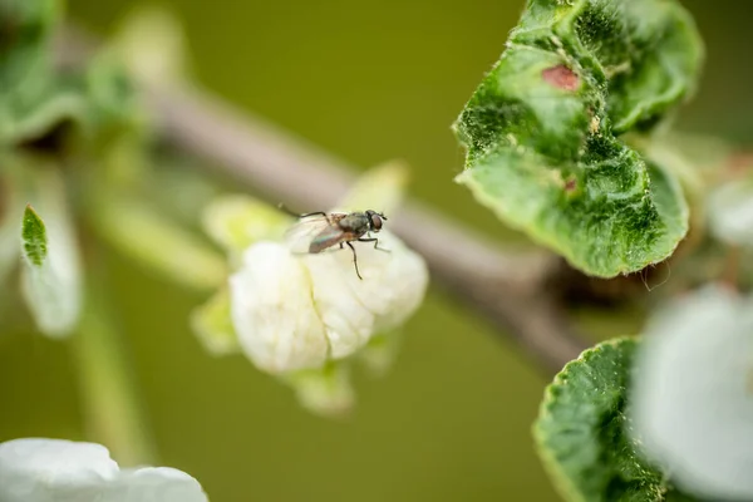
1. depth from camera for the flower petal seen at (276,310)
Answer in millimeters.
about 107mm
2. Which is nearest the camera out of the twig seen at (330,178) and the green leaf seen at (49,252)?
the green leaf
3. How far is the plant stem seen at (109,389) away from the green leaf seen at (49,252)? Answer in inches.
about 1.1in
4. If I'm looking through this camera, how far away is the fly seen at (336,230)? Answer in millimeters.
about 109mm
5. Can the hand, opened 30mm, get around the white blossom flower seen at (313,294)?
yes
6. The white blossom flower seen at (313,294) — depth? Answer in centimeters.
about 10.6cm
